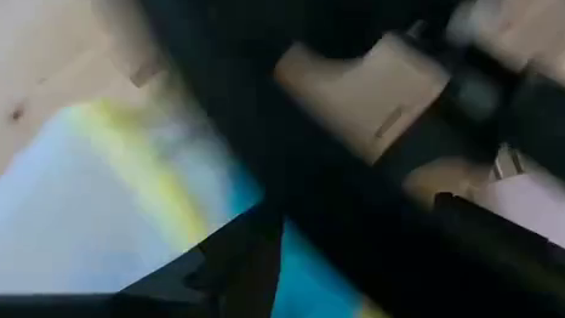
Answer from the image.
1. camera to the spot at pixel (160,97) distance pls
(A) 2.183m (B) 0.502m (C) 0.241m (D) 1.047m
C
2. Need the camera-distance difference: the spot at pixel (90,102) minus the spot at pixel (534,125).
(A) 0.127m (B) 0.213m
A
3. What is the range offset of the spot at pixel (320,78) behind the spot at pixel (535,97)?
(A) 0.118m (B) 0.065m (C) 0.036m
A
4. Say which is more distant from the camera: the spot at pixel (160,129) or the spot at pixel (49,307).
(A) the spot at pixel (49,307) (B) the spot at pixel (160,129)
B
5. Distance between the spot at pixel (534,125) and the spot at pixel (320,78) please
(A) 0.197m (B) 0.137m (C) 0.283m
B
6. How far do you reckon the spot at pixel (535,97) is from the spot at pixel (160,97)?
(A) 0.197m (B) 0.103m
A
